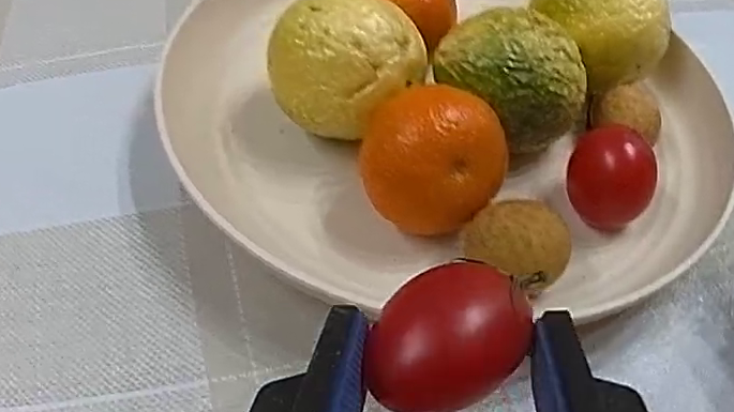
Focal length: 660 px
If the robot picked up the smooth oval red tomato at [445, 342] and set it down at the cream plate at [279, 187], would the object move farther from the camera or closer to the camera?
Answer: farther
Which horizontal direction does the cream plate at [279, 187] take toward the smooth oval red tomato at [445, 342] in this image, right or left?
Answer: right
Is the width of the smooth oval red tomato at [445, 342] larger than 7 cm? Answer yes or no.
Answer: no
